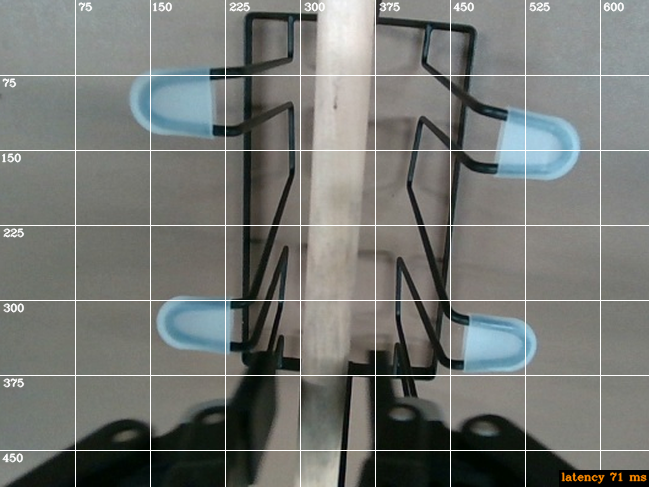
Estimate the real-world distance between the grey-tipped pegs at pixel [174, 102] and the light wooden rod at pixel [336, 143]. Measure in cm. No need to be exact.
5 cm

